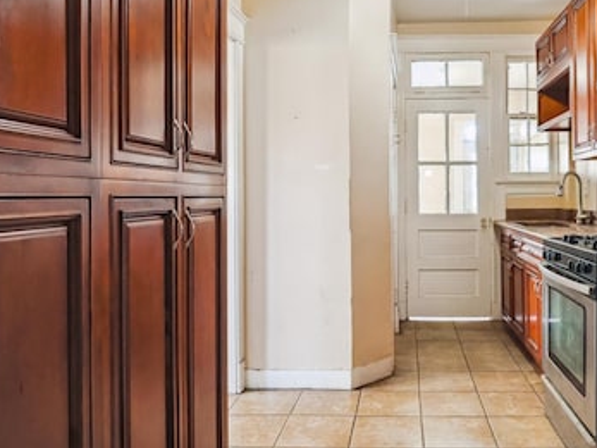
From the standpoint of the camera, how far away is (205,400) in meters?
2.16

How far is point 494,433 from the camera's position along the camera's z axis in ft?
9.19

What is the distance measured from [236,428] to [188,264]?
142 cm

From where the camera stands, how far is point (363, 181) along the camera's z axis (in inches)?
140

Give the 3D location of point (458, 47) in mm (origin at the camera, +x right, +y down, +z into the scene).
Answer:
(1426, -1578, 5115)

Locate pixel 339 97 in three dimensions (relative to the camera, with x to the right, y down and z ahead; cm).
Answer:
(24, -74, 345)

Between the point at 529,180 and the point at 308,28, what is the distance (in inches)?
103

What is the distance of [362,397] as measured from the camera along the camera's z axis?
3.42m

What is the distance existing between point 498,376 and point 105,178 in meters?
2.96

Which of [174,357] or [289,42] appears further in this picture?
[289,42]

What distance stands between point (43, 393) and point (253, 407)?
2.20 m

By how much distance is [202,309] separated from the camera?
83.3 inches

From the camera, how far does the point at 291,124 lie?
11.6 feet

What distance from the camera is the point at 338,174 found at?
11.4 feet

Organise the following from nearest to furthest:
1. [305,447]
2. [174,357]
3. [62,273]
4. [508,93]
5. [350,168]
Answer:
[62,273]
[174,357]
[305,447]
[350,168]
[508,93]

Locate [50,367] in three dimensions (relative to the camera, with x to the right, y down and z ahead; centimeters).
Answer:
(-48, 28, 130)

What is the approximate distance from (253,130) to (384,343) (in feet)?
5.02

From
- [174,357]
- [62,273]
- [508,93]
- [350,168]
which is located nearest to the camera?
[62,273]

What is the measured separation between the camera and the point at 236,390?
141 inches

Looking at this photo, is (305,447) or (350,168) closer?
(305,447)

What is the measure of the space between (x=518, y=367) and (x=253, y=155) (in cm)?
217

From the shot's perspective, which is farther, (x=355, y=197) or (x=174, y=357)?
(x=355, y=197)

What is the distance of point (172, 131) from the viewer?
1.84 meters
